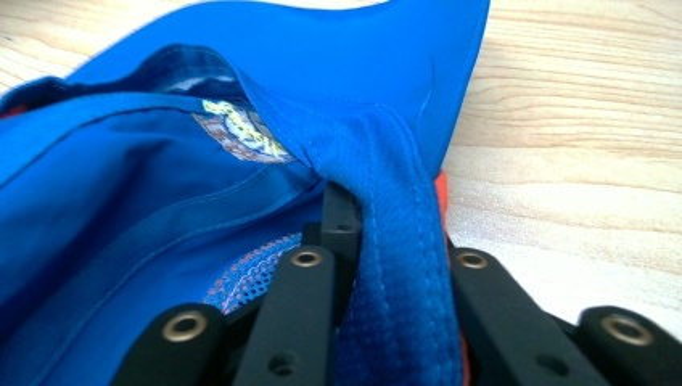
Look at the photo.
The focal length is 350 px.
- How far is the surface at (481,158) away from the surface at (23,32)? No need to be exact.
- About 30 centimetres apart.
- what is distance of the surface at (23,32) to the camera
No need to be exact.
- About 23 centimetres.
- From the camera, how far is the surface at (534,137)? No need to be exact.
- I'd estimate 14 centimetres.
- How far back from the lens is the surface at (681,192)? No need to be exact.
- Looks like 12 centimetres.
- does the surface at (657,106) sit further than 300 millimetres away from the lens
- Nope.
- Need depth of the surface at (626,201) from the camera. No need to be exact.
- Roughly 12 centimetres from the viewpoint.
